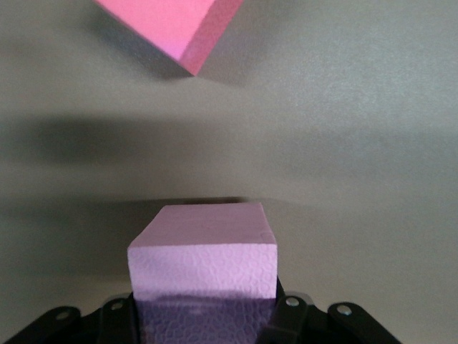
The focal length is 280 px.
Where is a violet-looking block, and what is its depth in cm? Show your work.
Pixel: (202, 261)
Endpoints: (130, 273), (276, 273)
Span in the image = 276 − 130 = 146 px
Real span ≈ 5.9 cm
Depth = focal length × real span ÷ span in the image = 280 × 5.9 ÷ 146 = 11.3 cm
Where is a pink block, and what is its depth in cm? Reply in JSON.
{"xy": [184, 28], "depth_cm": 11.3}
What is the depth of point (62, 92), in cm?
17.7
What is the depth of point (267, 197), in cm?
19.0
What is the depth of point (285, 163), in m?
0.18
